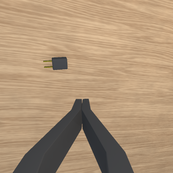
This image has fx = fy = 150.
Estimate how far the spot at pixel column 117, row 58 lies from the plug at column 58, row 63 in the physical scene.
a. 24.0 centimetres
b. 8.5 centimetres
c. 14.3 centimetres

c

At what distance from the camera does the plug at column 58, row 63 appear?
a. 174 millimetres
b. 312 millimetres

b

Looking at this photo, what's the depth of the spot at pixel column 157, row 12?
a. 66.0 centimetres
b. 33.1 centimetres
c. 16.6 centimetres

b

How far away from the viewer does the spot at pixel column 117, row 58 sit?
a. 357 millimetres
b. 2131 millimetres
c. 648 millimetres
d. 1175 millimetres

a

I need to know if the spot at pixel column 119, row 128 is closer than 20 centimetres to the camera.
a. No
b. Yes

a

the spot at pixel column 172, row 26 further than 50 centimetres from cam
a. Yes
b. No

b

